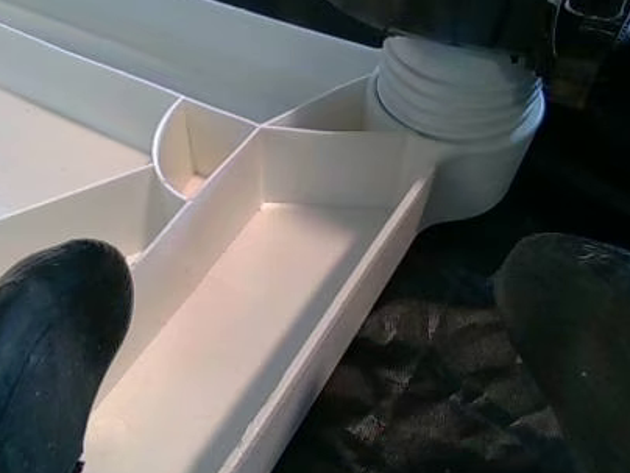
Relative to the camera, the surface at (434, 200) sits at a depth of 163 mm.
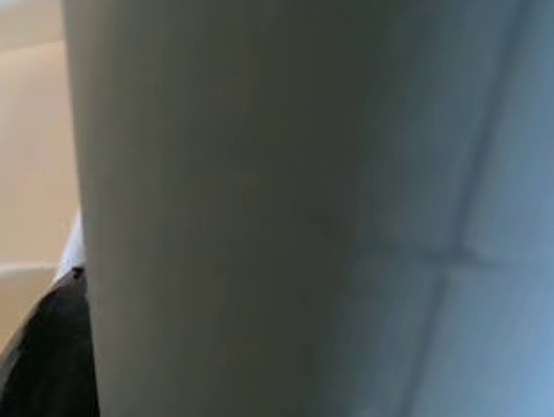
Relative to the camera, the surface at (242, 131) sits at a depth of 47 mm.
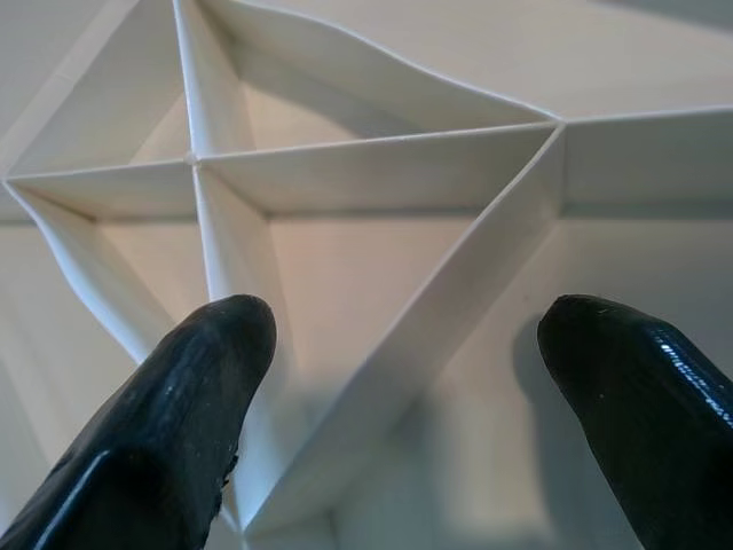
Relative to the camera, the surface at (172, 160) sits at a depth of 135 mm.
